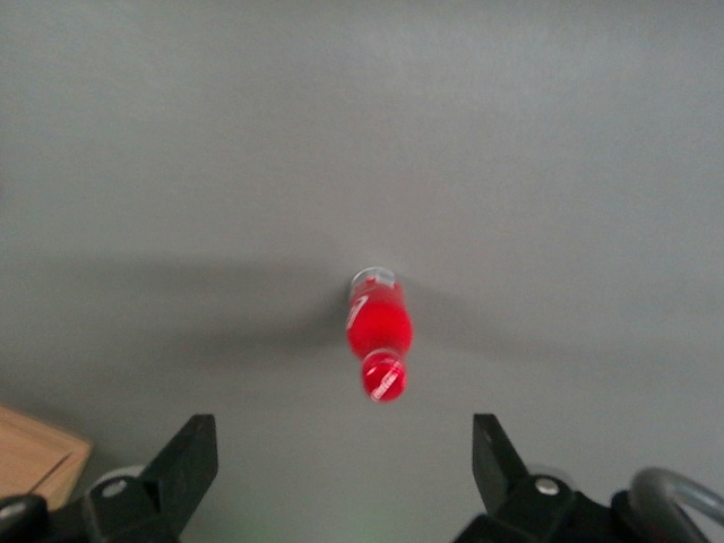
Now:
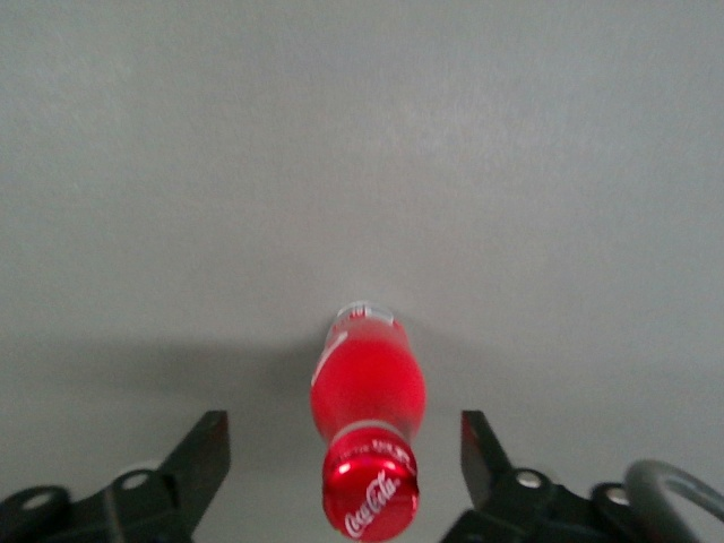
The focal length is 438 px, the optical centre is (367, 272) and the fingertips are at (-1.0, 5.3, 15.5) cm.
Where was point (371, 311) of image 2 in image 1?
[379, 277]
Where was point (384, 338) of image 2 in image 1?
[386, 299]
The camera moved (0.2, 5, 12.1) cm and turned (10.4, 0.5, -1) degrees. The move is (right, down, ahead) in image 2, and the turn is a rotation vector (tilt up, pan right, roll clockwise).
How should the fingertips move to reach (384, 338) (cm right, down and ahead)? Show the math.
In image 1: (386, 299)
Lens distortion: small
Without the rotation = (386, 299) rotated by (-10.4, -0.5, 1) degrees = (381, 381)
Disparity in y = 381 − 338 = 43 px
Pixels from centre = 381 − 272 = 109 px
Depth = (focal length × move down − pixels from centre × move ahead) / disparity = (438 × 5 − 109 × 12.1) / 43 = (2190 − 1318.9) / 43 = 871.1 / 43 = 20.3 cm
Right of the camera = (x − centre x) × depth / focal length = (384 − 367) × 20.3 / 438 = 0.8 cm
Down from the camera = (y − centre y) × depth / focal length = (338 − 272) × 20.3 / 438 = 3.1 cm
From the fingertips = (right, down, depth) − fingertips = (0.8, 3.1, 20.3) − (-1.0, 5.3, 15.5) = (1.8, -2.2, 4.8) cm
Is that point where the fingertips would close? no
